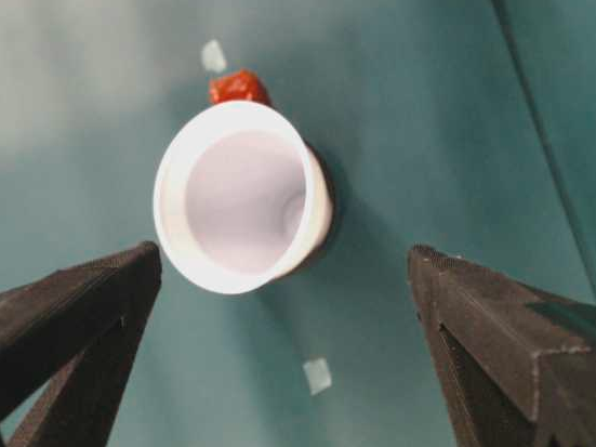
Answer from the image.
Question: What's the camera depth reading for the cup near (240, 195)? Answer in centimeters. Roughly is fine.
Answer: 34 centimetres

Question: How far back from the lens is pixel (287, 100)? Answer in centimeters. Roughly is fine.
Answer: 38 centimetres

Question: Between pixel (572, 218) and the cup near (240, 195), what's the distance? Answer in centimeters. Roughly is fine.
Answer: 17 centimetres

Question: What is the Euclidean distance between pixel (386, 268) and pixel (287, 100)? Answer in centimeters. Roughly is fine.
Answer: 11 centimetres

